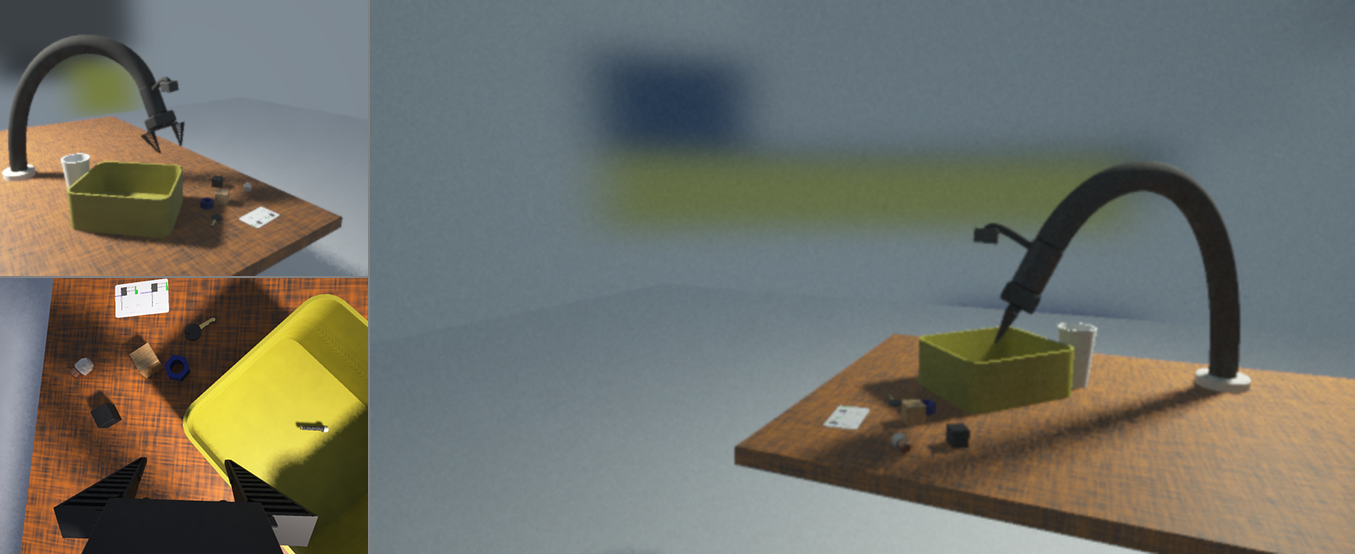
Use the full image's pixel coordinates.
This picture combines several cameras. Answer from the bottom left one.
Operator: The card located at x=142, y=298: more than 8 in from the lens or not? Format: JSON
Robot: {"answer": true}
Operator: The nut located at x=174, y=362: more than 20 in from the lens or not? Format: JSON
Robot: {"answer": false}
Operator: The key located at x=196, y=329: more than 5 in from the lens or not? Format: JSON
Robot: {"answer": true}
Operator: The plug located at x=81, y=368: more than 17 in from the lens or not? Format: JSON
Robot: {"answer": false}
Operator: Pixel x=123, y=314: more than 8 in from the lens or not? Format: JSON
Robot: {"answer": true}
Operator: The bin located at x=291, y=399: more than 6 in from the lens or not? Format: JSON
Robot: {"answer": true}
